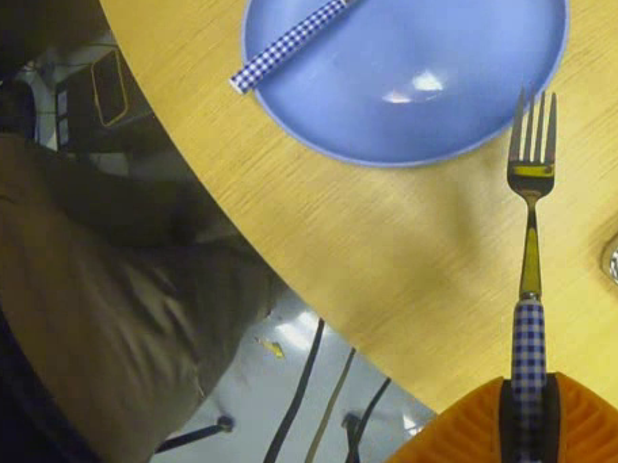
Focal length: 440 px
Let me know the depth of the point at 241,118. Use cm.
Around 30.5cm.
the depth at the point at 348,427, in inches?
Around 43.6in.
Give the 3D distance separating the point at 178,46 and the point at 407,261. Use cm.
Around 25.5cm.
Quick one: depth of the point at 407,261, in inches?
Around 11.3in.
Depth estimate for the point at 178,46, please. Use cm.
Around 31.4cm.
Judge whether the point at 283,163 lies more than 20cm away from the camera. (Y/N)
Y.
